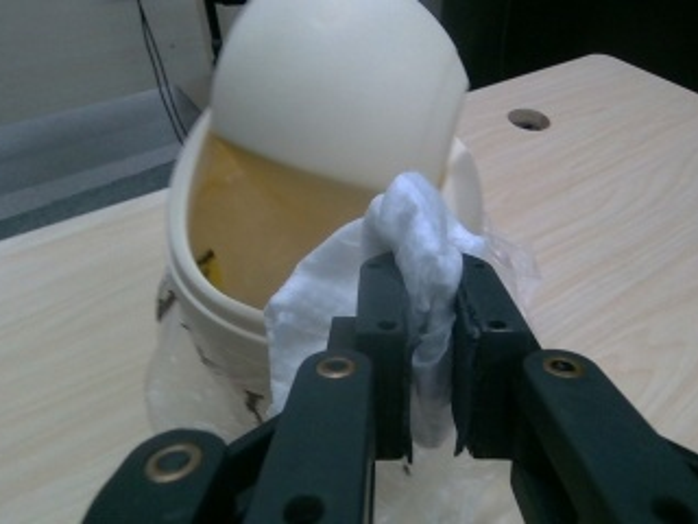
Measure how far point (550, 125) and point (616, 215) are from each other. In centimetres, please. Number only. 15.6
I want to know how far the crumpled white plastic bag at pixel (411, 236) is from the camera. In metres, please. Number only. 0.097
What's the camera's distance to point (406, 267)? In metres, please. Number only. 0.096
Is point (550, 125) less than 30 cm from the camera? no
